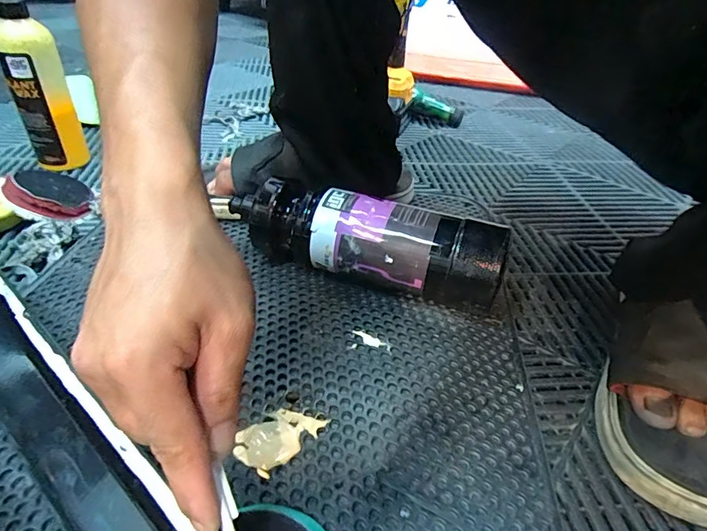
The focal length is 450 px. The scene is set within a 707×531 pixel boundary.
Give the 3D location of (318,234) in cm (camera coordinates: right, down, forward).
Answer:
(-3.2, -2.7, 41.1)

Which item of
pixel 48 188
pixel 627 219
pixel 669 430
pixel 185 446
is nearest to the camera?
pixel 185 446

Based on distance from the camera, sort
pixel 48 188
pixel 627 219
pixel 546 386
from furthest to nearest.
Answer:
pixel 627 219 > pixel 48 188 > pixel 546 386

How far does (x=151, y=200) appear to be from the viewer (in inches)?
8.50

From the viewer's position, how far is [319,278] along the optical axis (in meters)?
0.45

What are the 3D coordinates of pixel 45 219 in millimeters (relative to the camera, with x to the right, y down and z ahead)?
(-326, -48, 479)

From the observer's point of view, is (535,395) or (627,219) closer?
(535,395)

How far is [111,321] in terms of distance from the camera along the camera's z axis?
19.2cm

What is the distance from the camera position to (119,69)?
0.24 metres

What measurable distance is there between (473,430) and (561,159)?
553 millimetres

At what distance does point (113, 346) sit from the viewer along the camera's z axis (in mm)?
186

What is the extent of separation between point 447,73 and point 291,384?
0.92 metres

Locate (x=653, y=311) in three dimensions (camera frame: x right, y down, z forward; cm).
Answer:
(22.5, 3.5, 33.7)

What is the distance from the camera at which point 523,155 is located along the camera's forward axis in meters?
0.74

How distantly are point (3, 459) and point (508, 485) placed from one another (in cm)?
32.5

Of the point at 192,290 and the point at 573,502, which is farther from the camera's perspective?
the point at 573,502

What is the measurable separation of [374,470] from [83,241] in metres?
0.39

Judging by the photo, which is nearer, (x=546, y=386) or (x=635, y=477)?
(x=635, y=477)

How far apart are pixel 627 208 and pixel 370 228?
42.0 centimetres

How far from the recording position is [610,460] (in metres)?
0.30

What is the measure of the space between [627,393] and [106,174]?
0.37m

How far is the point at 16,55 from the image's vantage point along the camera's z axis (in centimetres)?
52.1

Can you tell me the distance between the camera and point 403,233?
394 millimetres
